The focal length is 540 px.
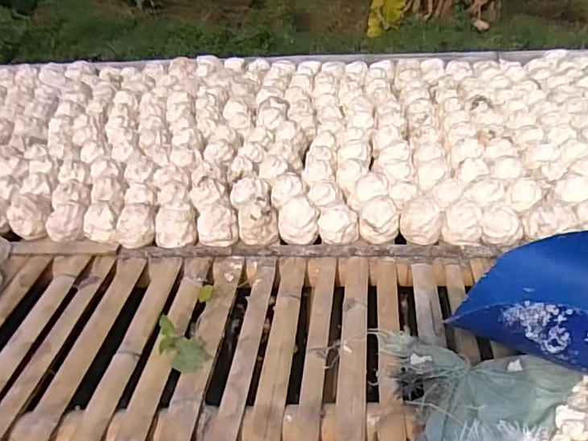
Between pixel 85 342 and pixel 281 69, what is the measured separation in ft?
3.59

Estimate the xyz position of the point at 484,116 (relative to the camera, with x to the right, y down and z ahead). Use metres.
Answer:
(0.493, -0.269, 1.385)

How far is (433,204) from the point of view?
1.06 m

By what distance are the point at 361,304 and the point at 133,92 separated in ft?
3.35

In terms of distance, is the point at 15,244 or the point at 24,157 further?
the point at 24,157

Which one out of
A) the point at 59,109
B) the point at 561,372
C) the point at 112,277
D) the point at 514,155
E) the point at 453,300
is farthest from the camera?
the point at 59,109

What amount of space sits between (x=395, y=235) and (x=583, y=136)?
56.4 centimetres

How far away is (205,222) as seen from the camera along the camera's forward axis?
43.75 inches

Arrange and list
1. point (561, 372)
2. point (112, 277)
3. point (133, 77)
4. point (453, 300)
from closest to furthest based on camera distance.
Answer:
point (561, 372), point (453, 300), point (112, 277), point (133, 77)

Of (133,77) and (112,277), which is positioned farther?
(133,77)

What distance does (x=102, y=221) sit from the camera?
1.12 meters

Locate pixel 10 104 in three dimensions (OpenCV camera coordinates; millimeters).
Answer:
(-827, -338, 1575)

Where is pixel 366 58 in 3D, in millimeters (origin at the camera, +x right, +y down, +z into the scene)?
(240, -538, 1781)

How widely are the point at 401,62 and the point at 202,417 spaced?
4.391 ft

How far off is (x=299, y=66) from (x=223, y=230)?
837 mm

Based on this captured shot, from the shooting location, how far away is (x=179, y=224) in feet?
3.67

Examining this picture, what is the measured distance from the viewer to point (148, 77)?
67.18 inches

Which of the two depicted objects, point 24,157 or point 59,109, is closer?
point 24,157

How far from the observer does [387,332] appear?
0.90m

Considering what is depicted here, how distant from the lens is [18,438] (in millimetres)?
776

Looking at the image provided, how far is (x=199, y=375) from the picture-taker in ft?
2.82

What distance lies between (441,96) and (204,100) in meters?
0.67

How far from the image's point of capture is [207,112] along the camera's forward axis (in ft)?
4.85
